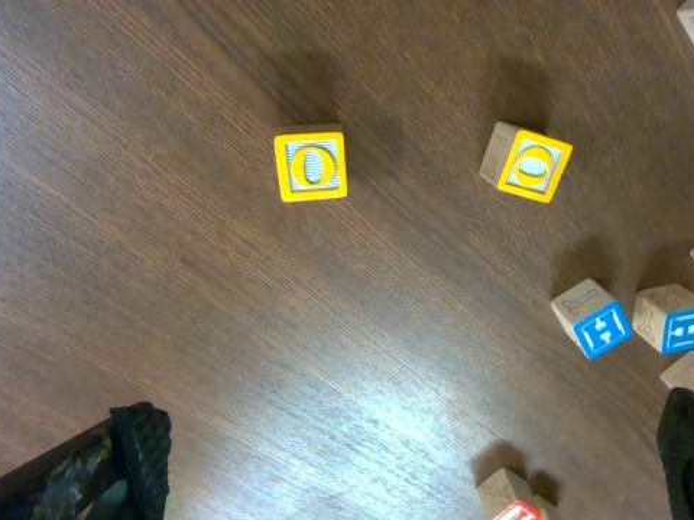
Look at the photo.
Counting objects from the left edge of the photo, would the pale square-edged wooden cube seen at <670, 311> be counted before the yellow-faced wooden block seen at <307, 145>?
no
From the camera's angle, does the pale square-edged wooden cube seen at <670, 311> head right if it's pushed at the yellow-faced wooden block seen at <307, 145>?
no
